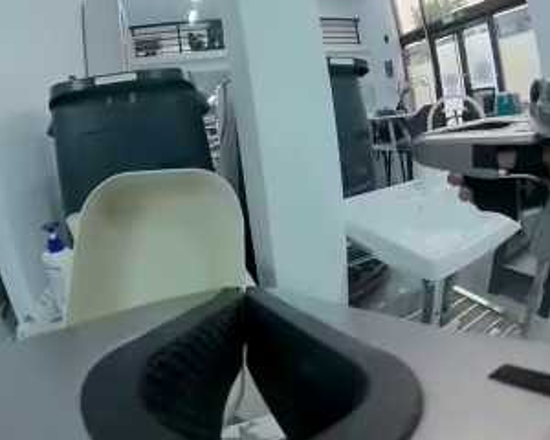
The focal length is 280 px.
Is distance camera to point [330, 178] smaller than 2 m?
yes
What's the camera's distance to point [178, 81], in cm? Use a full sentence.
Point [178, 81] has a depth from the camera of 79.9 cm.
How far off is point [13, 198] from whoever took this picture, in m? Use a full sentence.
Point [13, 198] lies at roughly 0.683 m from the camera.
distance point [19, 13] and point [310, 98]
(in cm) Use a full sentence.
Taking depth into account, point [19, 13] and point [310, 98] are 116.6 cm apart.
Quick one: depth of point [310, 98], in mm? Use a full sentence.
The distance between the lens and point [310, 98] is 638 mm.
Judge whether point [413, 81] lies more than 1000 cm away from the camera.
no
